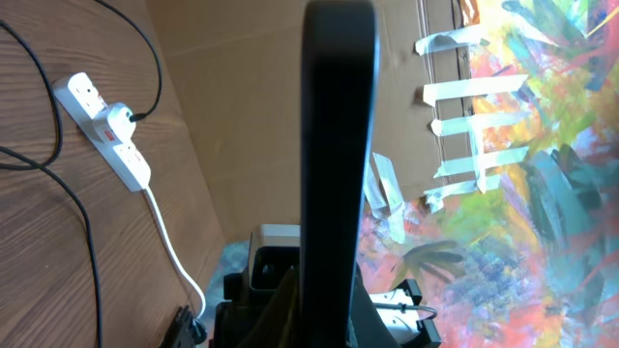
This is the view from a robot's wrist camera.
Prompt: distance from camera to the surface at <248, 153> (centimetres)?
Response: 95.2 cm

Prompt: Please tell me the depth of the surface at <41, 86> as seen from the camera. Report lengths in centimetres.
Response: 40.4 cm

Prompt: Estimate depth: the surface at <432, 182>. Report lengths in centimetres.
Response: 102.1 cm

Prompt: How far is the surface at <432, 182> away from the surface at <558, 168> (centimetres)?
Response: 42.9 cm

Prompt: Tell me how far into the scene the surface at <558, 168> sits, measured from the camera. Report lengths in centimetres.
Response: 103.4 cm

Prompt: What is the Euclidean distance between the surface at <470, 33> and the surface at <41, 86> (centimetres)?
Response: 100.0 cm

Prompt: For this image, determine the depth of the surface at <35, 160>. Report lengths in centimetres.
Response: 36.7 cm

